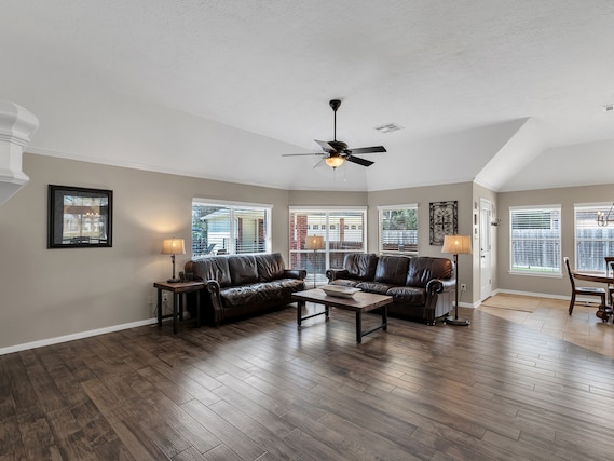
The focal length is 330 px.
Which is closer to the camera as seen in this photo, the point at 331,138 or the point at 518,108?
the point at 518,108

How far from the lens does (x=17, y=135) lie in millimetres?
580

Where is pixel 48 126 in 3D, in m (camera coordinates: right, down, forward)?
(-3.06, -1.22, 3.85)

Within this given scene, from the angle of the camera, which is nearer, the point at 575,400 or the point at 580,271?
the point at 575,400

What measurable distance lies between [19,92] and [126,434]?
3.55m

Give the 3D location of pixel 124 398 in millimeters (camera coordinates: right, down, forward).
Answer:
(-1589, 1466, 2850)

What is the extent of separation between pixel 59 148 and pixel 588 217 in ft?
30.0

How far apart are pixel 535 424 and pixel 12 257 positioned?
18.2 feet

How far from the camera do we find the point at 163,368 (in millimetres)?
3460

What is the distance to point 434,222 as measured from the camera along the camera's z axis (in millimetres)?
6648

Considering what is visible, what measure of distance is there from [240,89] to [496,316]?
5.30 metres

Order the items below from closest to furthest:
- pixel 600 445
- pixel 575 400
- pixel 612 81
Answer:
pixel 600 445
pixel 575 400
pixel 612 81

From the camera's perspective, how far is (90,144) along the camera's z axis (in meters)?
4.32

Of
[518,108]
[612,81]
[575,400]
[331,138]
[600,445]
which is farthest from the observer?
[331,138]

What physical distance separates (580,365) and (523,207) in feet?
15.0

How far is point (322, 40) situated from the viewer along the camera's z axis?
2864 millimetres

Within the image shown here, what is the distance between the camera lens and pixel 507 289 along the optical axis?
7.54 m

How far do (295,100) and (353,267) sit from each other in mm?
3629

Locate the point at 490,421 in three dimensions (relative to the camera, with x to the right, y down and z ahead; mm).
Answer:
(1402, 1461, 2545)

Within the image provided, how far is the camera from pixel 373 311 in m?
5.80

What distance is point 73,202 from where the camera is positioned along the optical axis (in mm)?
4360

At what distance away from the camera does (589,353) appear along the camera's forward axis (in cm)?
391

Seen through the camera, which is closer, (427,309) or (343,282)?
(427,309)
